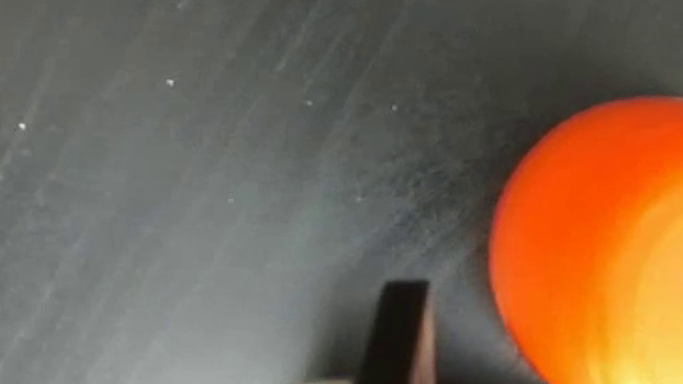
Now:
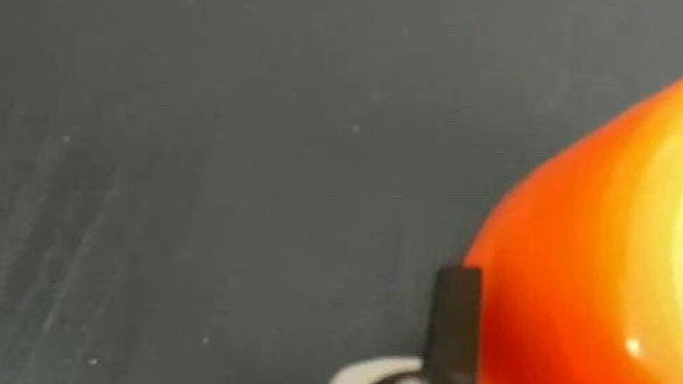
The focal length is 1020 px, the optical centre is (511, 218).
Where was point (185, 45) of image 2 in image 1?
out of view
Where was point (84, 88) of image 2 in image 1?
out of view
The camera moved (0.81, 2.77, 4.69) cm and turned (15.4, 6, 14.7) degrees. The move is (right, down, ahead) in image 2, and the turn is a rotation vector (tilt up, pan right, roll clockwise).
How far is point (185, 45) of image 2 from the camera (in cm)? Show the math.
In image 1: out of view, so can't triangulate
Depth by eye ≈ 21.5 cm
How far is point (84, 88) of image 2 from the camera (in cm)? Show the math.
In image 1: out of view, so can't triangulate
Depth by eye ≈ 21.0 cm
